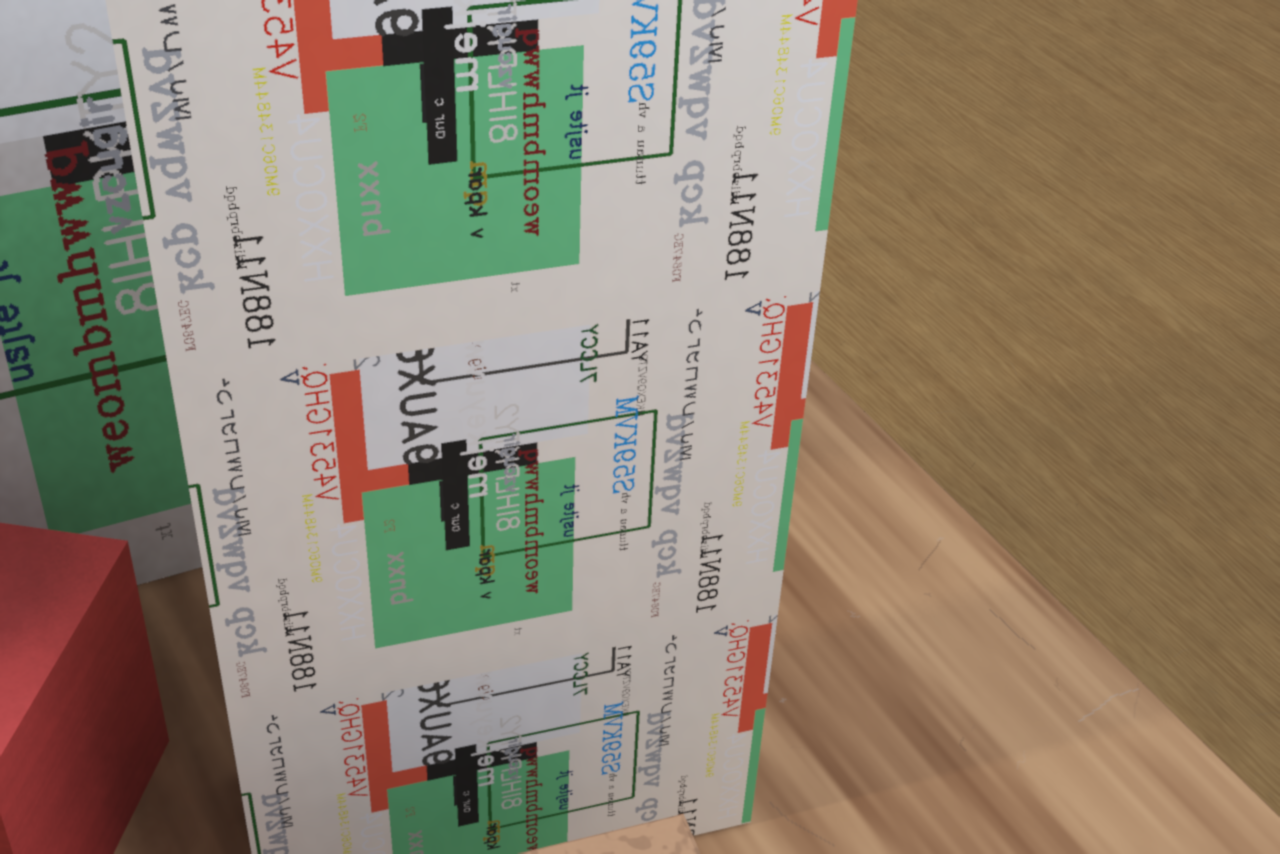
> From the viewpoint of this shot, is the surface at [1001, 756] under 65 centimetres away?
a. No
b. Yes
b
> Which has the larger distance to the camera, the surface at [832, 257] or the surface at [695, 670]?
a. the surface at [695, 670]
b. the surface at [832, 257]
b
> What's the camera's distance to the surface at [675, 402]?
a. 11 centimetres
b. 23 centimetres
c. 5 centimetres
b
